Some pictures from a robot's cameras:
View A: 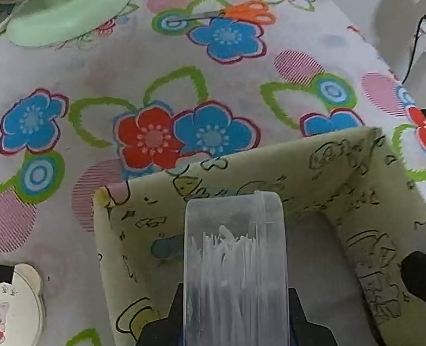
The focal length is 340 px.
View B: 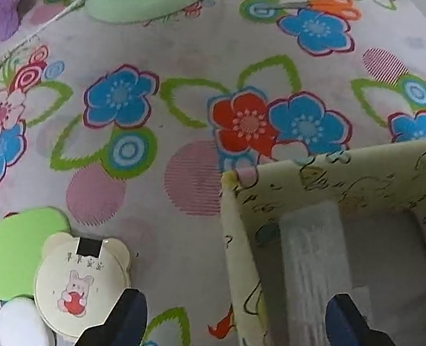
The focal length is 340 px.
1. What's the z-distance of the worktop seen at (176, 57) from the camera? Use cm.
32.6cm
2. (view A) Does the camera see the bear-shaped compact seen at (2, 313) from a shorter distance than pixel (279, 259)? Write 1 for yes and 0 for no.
0
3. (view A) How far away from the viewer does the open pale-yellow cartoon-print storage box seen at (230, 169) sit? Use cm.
15.2cm
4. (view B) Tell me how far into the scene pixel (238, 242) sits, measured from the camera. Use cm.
13.6cm
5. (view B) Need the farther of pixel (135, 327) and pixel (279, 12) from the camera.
pixel (279, 12)
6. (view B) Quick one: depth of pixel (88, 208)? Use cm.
25.6cm
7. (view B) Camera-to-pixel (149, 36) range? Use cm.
34.7cm
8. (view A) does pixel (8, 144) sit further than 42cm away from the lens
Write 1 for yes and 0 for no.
0
